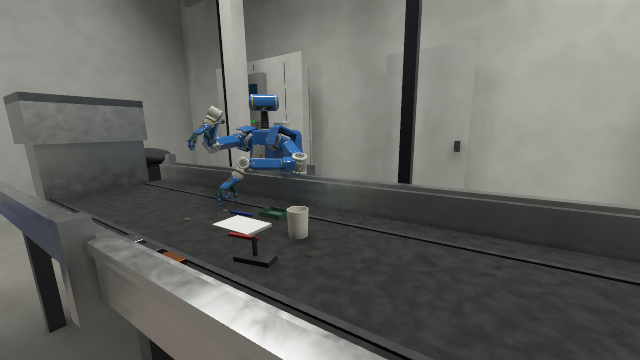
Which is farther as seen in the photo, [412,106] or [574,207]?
[412,106]

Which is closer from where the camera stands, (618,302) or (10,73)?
(618,302)

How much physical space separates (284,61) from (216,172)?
94.68 inches

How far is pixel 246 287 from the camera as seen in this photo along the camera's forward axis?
68.2 cm

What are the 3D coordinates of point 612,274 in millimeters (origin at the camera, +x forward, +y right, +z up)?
(722, 827, -267)

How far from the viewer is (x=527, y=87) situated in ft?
8.658

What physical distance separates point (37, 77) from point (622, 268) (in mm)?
6116

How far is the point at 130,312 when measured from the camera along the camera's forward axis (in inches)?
21.85

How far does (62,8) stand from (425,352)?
611.2cm

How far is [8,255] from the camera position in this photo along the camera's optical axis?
2.711 metres

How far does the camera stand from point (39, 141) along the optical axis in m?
1.538

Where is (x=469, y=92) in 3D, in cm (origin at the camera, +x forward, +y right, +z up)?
(273.3, 159.9, 93.6)

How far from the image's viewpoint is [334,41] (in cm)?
366.7

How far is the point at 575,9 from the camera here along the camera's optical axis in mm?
2367

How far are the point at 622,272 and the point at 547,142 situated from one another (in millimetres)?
2490

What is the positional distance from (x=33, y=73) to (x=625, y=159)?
7.241 meters

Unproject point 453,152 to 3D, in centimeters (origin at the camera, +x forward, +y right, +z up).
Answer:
(291.1, 152.1, 31.3)

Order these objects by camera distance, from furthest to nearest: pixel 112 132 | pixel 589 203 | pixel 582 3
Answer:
pixel 582 3 → pixel 112 132 → pixel 589 203

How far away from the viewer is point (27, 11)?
3609 mm

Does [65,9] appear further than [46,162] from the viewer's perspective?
Yes

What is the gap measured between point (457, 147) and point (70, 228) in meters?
3.105

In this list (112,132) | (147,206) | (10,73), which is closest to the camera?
(147,206)

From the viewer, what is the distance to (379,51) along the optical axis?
3360 millimetres
